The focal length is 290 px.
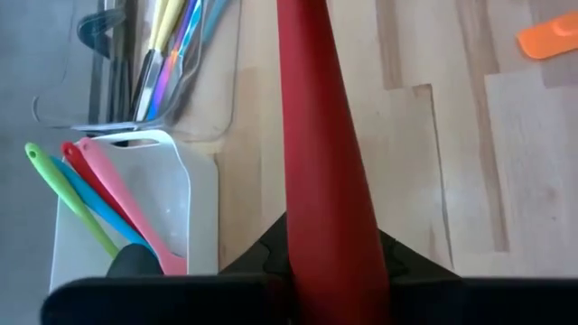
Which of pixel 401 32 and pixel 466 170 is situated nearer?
pixel 466 170

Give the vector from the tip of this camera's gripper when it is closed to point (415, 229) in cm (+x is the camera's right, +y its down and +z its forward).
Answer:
(10.1, 3.9, 15.1)

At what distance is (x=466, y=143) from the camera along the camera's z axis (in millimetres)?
258

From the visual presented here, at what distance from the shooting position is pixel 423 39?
28.2 cm

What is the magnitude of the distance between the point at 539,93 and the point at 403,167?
0.13m

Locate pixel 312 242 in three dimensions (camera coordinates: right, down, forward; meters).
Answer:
(0.004, 0.017, 0.064)

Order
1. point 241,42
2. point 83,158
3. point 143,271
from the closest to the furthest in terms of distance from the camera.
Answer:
point 143,271 → point 83,158 → point 241,42

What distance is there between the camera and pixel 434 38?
0.28m

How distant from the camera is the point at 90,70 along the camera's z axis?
0.41 metres

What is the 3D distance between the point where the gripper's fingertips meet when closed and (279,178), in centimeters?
19.8

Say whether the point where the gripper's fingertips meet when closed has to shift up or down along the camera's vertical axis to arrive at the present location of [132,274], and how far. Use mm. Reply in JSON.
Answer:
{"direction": "down", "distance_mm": 54}

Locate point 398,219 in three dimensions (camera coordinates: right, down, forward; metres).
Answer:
(0.098, 0.050, 0.266)

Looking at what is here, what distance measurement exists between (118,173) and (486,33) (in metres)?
0.38

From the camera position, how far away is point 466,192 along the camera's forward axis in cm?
25.3

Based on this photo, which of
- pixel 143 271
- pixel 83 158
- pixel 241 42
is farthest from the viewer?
pixel 241 42

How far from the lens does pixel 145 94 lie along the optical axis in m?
0.37

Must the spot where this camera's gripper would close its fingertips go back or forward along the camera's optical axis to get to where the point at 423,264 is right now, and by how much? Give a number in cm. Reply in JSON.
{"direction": "back", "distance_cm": 4.7}

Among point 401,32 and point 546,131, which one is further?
point 401,32

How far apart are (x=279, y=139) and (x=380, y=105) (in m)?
0.11

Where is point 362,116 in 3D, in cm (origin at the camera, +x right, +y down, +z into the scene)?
(7.0, -4.9, 29.0)

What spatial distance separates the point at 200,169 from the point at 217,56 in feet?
0.49

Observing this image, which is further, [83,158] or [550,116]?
[83,158]

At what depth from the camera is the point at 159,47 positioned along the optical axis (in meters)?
0.37

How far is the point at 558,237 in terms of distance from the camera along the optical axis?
22.9 cm

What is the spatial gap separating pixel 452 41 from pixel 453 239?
0.18 m

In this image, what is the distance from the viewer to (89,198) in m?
0.28

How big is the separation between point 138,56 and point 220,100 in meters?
0.15
